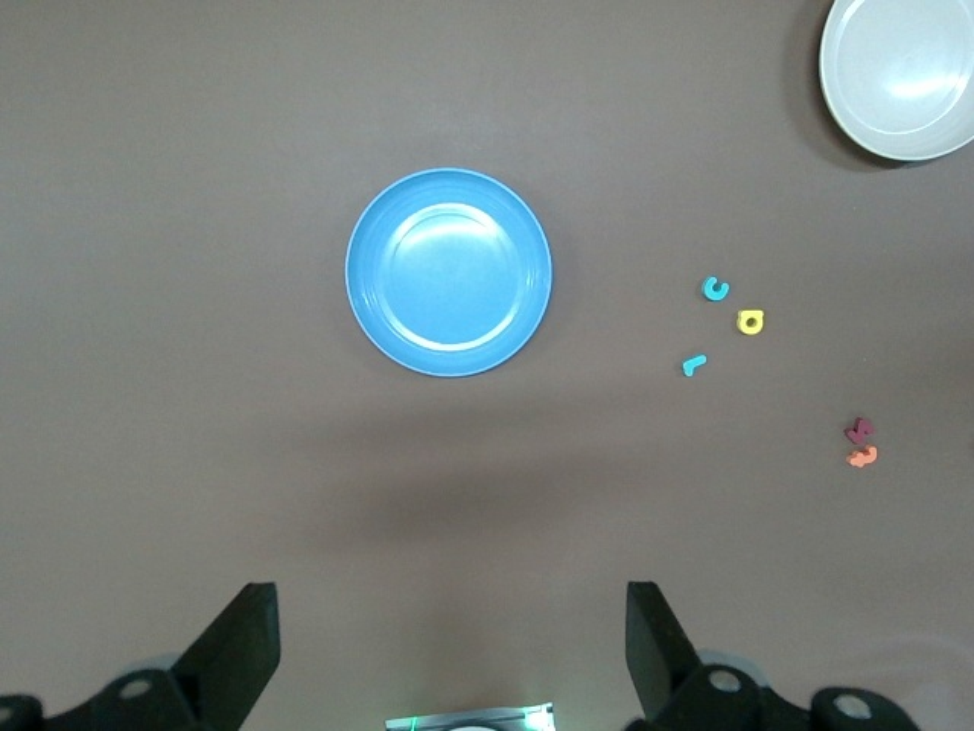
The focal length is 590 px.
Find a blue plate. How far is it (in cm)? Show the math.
Position in the image: (448, 265)
Edges: (448, 169), (448, 375)
Apparent span = 375 − 169 = 206 px
Physical span ≈ 19.6 cm
Depth = focal length × physical span / apparent span = 590 × 19.6 / 206 = 56.1 cm
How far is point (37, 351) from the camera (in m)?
0.583
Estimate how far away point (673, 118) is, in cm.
57.2
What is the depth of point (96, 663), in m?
0.648
